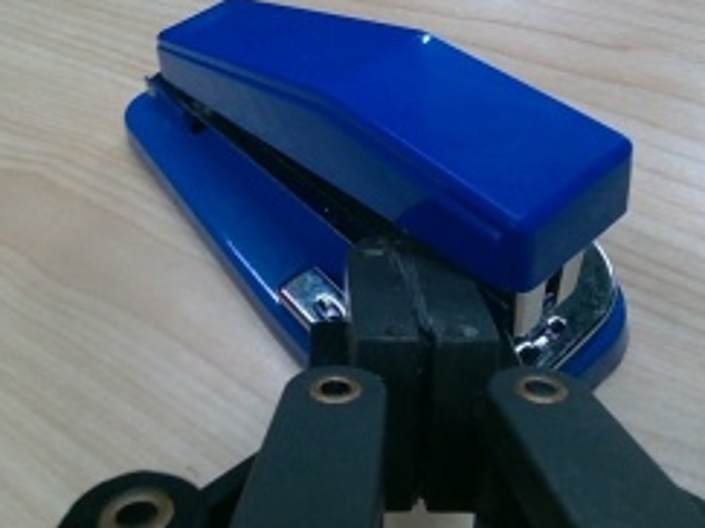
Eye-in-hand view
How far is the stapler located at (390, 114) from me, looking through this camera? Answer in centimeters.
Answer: 8.9
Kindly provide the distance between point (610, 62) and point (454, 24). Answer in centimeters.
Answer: 4.9
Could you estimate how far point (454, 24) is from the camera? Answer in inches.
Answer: 7.8
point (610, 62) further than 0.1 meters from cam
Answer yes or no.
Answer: Yes
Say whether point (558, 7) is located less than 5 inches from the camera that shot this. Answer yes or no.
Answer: No
